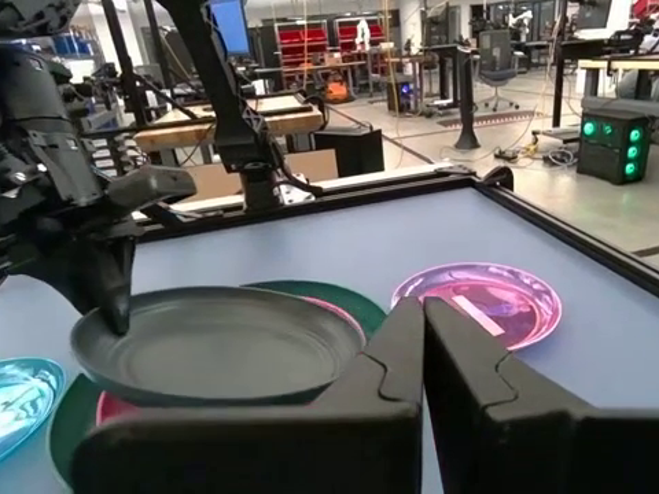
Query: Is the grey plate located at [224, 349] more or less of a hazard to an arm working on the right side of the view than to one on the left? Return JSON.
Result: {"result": "less"}
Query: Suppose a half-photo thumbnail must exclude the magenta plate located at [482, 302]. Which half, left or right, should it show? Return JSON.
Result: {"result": "left"}
